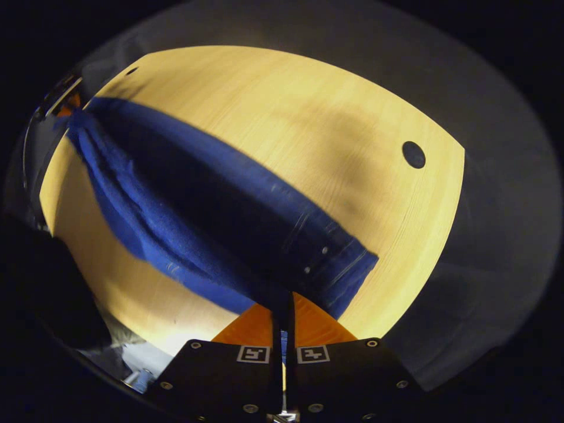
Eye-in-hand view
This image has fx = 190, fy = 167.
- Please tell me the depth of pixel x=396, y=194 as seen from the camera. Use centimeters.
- I'd estimate 24.1 cm.
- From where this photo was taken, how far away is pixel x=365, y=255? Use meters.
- Estimated at 0.219 m.
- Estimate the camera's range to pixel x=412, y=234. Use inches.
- Its depth is about 9.3 in.
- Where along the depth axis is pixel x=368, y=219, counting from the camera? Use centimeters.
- Approximately 23.2 cm.
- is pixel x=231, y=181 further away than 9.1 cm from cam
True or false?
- True
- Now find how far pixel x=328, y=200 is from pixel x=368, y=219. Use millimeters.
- It comes to 62 mm.
